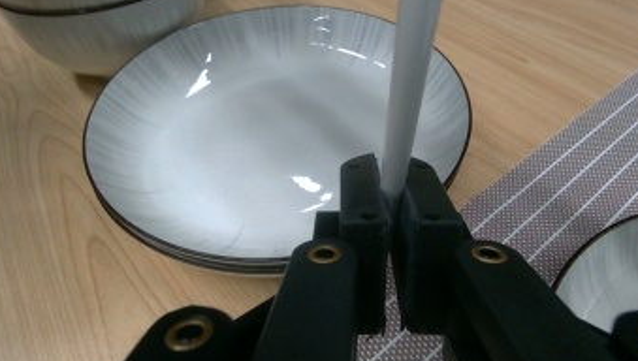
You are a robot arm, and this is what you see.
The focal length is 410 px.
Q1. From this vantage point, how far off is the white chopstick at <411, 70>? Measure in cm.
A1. About 6.7 cm from the camera.

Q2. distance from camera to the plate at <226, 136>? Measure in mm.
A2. It's 222 mm away.

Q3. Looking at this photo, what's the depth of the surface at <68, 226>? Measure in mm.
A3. About 202 mm from the camera.

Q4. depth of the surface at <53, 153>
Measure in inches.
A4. Around 9.3 in.

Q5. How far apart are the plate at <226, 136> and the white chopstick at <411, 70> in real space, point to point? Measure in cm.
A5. Just about 16.8 cm.

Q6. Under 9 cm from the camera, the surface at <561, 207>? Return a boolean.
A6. false

